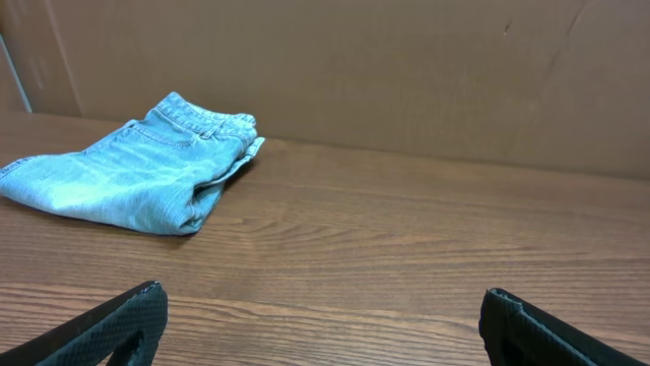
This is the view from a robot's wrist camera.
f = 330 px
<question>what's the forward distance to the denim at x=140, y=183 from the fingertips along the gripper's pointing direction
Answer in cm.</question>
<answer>Roughly 26.5 cm</answer>
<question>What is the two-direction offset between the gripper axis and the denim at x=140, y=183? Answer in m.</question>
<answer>0.212 m to the left and 0.092 m down</answer>
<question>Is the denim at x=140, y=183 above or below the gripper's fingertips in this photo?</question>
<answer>Above</answer>
